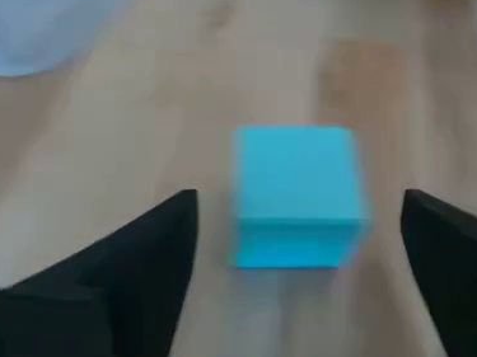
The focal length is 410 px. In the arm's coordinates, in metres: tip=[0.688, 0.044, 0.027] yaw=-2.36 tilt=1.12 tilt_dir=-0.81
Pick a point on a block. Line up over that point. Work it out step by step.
Block: at (298, 196)
Where the gripper would land: (301, 208)
Offset right in the image: about -0.003 m
Offset up in the image: about -0.006 m (measured in the arm's xy plane; from this camera angle, the point appears above the landing spot)
Image right, in the arm's axes = (cos(yaw), sin(yaw)) = (cos(-2.36), sin(-2.36)) = (-0.710, -0.704)
Image up, in the arm's axes = (-sin(yaw), cos(yaw)) = (0.704, -0.710)
Move = offset right * image right + offset up * image up = -0.003 * (-0.710, -0.704) + (-0.006) * (0.704, -0.710) = (-0.002, 0.006) m
Target = tip + move = (0.688, 0.044) + (-0.002, 0.006) = (0.686, 0.050) m
Distance to move = sqrt((-0.002)^2 + 0.006^2) = 0.006 m
Lined up to begin with (within 0.02 m)? 0.006 < 0.02, so yes
